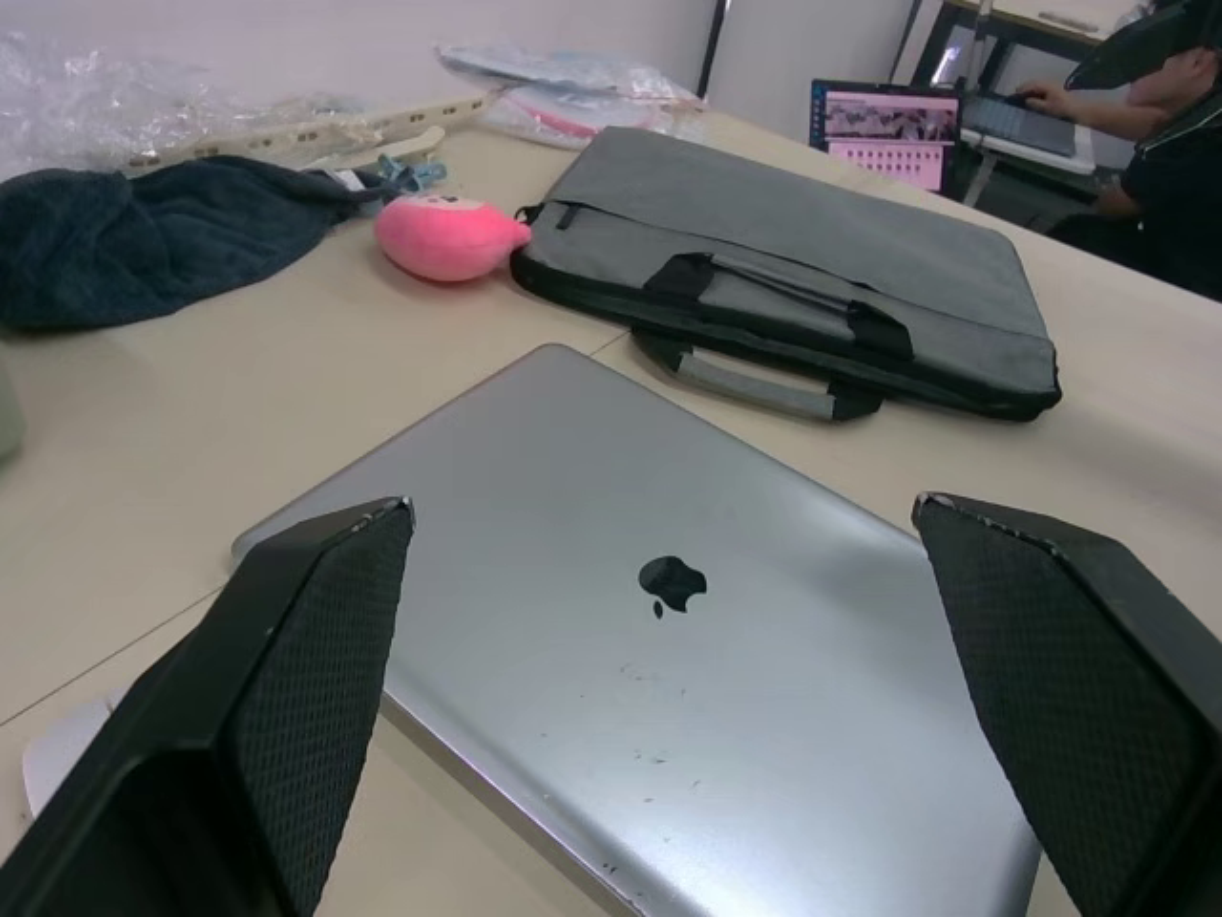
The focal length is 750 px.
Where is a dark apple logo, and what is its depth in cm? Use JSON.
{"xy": [669, 577], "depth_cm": 33.8}
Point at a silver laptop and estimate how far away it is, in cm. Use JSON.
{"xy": [669, 640], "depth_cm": 31.5}
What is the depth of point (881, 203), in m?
0.68
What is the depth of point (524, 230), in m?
0.51
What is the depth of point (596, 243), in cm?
52.0
